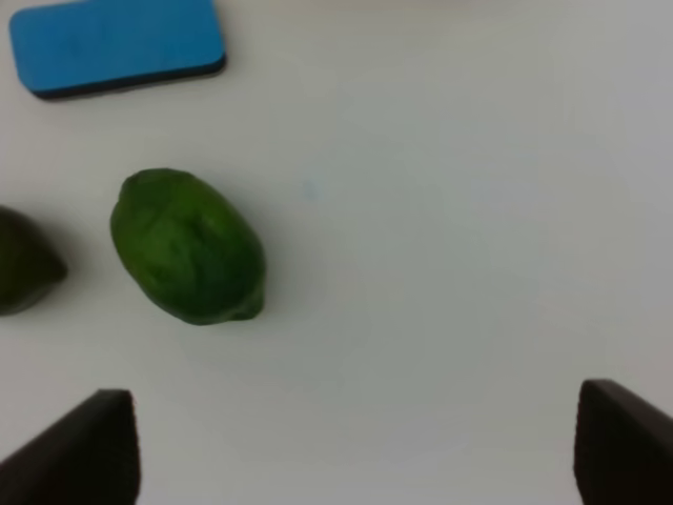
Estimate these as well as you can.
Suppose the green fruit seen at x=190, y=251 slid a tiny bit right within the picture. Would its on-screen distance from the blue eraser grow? yes
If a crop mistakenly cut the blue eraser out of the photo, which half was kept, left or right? right
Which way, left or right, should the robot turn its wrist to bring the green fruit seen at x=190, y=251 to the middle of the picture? left
